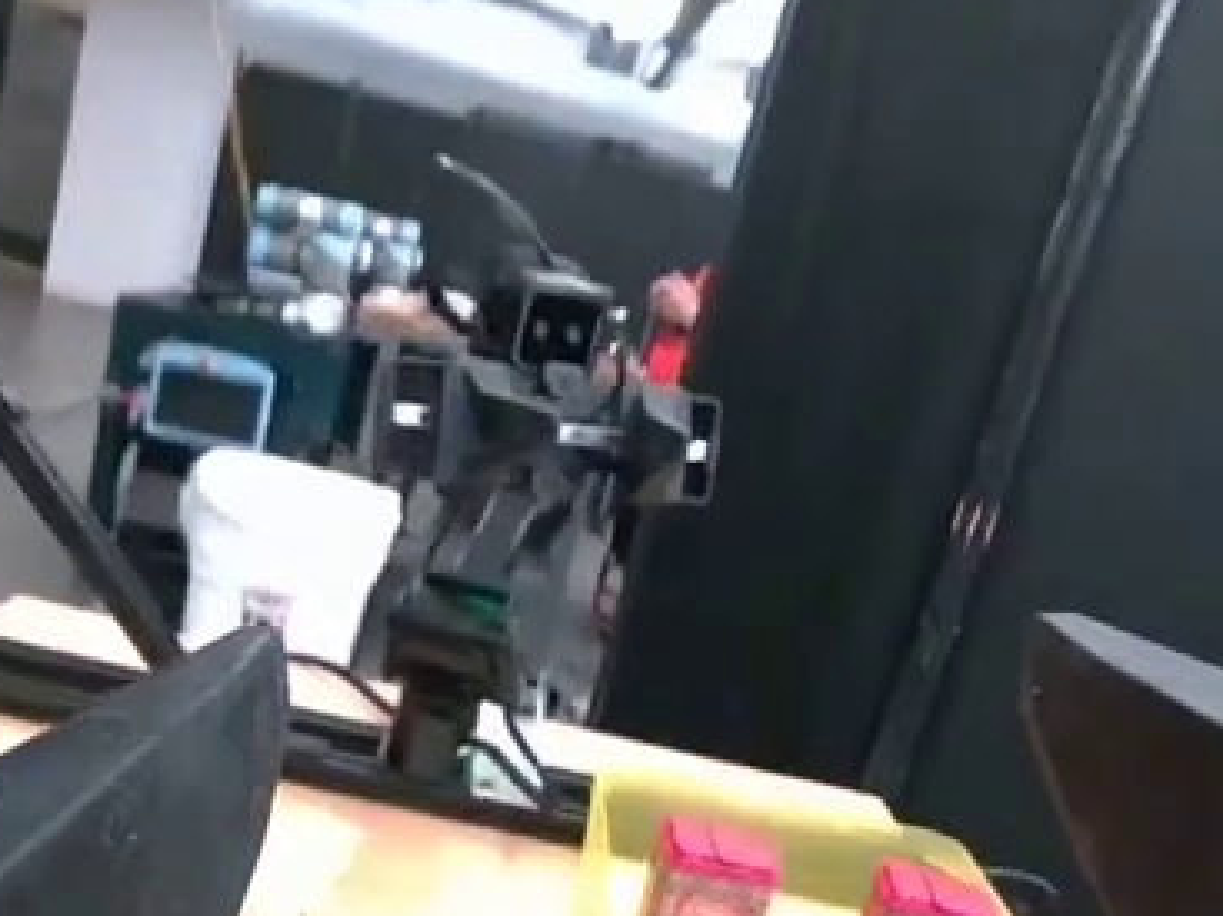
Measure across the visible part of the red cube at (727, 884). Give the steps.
True span ≈ 6.5 cm
Endpoints: (653, 869), (770, 894)
Span in the image = √((770 - 653)² + (894 - 869)²) = 120 px
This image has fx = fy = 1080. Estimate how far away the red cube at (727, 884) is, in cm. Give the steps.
Distance = focal length × true span / span in the image = 1080 × 6.5 / 120 = 58.5 cm
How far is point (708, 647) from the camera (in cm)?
157.0
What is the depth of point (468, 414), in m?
0.517
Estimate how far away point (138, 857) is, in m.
0.074
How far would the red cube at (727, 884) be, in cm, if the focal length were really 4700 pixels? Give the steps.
Distance = focal length × true span / span in the image = 4700 × 6.5 / 120 = 254.6 cm
